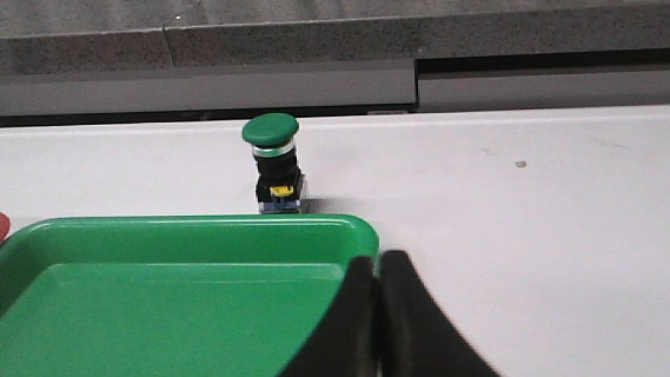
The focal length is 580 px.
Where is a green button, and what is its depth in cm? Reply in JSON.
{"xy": [271, 130], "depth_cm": 38.7}
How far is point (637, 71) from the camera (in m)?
0.519
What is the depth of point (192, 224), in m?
0.389
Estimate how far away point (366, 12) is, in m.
0.523
